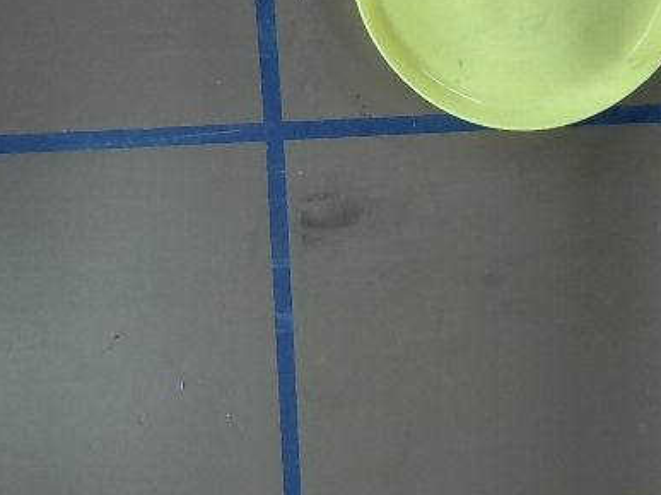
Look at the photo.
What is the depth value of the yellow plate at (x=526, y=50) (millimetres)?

Maybe 416 millimetres.

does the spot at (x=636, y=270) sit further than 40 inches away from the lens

no

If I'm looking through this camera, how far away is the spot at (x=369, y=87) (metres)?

Roughly 0.42 metres.

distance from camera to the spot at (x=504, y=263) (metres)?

The spot at (x=504, y=263) sits about 0.45 metres away.

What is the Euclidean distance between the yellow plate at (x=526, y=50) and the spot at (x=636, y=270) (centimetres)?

Around 14 centimetres, point to point.

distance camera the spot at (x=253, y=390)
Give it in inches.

18 inches.

